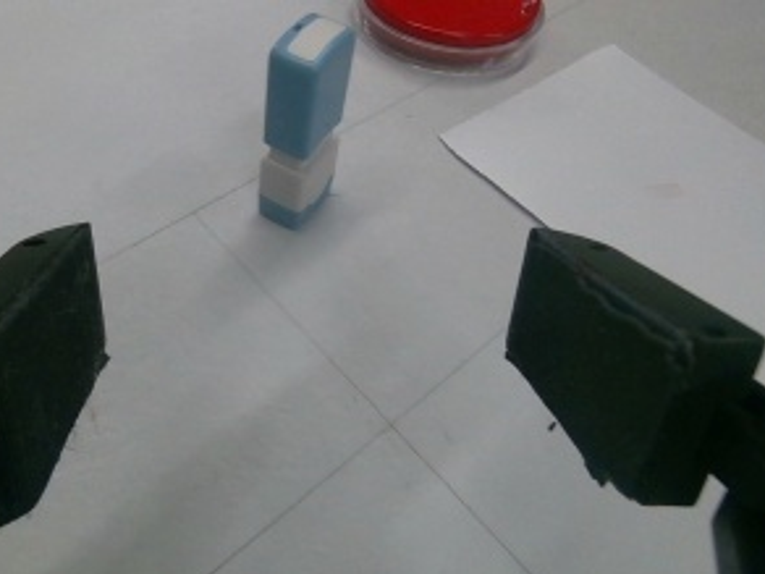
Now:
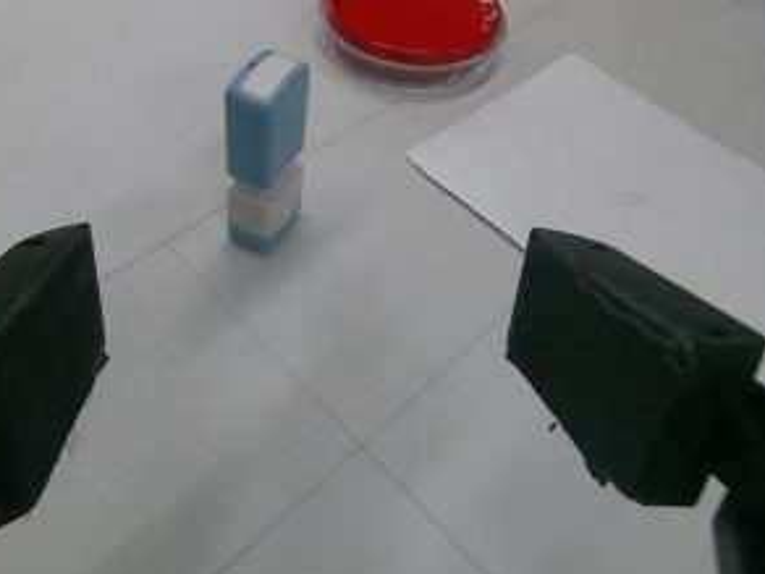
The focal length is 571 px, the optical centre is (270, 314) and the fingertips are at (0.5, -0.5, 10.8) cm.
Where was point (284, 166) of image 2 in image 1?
[322, 137]
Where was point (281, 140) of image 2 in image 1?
[323, 107]
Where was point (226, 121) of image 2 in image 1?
[268, 85]
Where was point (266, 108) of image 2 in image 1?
[311, 71]
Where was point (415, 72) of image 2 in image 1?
[451, 54]
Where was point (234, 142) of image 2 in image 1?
[274, 108]
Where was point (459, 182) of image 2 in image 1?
[494, 166]
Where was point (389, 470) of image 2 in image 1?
[418, 450]
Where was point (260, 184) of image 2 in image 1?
[297, 154]
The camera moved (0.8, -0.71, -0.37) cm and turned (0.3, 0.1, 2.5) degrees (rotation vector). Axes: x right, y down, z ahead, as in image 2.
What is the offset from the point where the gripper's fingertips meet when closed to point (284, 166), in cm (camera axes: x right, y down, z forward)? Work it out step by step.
Match in image 1: (322, 137)
Lens distortion: small
Corrected for the turn = (322, 137) rotated by (-0.3, -0.1, -2.5) degrees = (313, 138)
Shift in x = 313 - 284 = 29 px
Pixels from centre = 313 - 270 = 43 px
Depth = (focal length * move right - pixels from centre * move ahead) / shift = (571 * 0.8 - 43 * (-0.37)) / 29 = (456.8 - (-15.91)) / 29 = 472.71 / 29 = 16.3 cm
Right of the camera = (x - centre x) * depth / focal length = (284 - 270) * 16.3 / 571 = 0.4 cm
Down from the camera = (y - centre y) * depth / focal length = (166 - 314) * 16.3 / 571 = -4.2 cm
From the fingertips = (right, down, depth) - fingertips = (0.4, -4.2, 16.3) - (0.5, -0.5, 10.8) = (-0.1, -3.7, 5.5) cm
Is that point where the fingertips would close? no
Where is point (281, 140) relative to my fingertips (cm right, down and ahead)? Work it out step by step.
Match in image 1: (323, 107)
Lens distortion: small
Corrected for the turn = (323, 107) rotated by (-0.3, -0.1, -2.5) degrees = (313, 108)
Shift in x = 313 - 281 = 32 px
Pixels from centre = 313 - 270 = 43 px
Depth = (focal length * move right - pixels from centre * move ahead) / shift = (571 * 0.8 - 43 * (-0.37)) / 32 = (456.8 - (-15.91)) / 32 = 472.71 / 32 = 14.8 cm
Right of the camera = (x - centre x) * depth / focal length = (281 - 270) * 14.8 / 571 = 0.3 cm
Down from the camera = (y - centre y) * depth / focal length = (140 - 314) * 14.8 / 571 = -4.5 cm
From the fingertips = (right, down, depth) - fingertips = (0.3, -4.5, 14.8) - (0.5, -0.5, 10.8) = (-0.2, -4.0, 4.0) cm
Is that point where the fingertips would close? no
